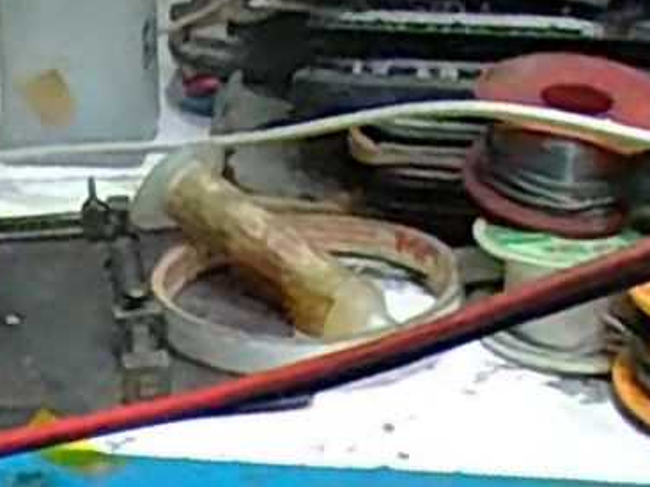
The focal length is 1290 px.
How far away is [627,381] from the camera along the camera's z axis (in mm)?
302

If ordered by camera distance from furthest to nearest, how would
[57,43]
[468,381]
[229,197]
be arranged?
1. [57,43]
2. [229,197]
3. [468,381]

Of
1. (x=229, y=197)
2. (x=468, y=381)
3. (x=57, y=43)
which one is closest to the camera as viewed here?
(x=468, y=381)

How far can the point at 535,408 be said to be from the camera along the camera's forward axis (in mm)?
315

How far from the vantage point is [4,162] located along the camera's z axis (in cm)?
46.7

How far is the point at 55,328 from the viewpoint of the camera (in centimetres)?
33.6

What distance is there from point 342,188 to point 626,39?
91mm

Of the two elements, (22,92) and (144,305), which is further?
(22,92)

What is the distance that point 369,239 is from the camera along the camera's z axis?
1.239 ft

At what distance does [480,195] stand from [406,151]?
0.090 ft

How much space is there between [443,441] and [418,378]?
17 mm

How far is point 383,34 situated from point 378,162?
2.12 inches

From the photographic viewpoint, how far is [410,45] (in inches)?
15.58

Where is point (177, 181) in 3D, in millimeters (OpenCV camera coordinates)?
(-42, -18, 367)

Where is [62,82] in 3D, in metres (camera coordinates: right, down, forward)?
(-0.097, -0.060, 0.475)

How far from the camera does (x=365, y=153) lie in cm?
37.5

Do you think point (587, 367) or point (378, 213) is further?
point (378, 213)

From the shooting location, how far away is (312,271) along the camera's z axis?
1.100ft

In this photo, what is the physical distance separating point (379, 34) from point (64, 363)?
0.16 meters

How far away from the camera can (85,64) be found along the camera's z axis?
474 mm

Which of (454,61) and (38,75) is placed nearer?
(454,61)

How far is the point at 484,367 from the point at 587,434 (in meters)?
0.03

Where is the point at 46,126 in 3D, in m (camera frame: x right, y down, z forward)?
(-0.104, -0.044, 0.480)
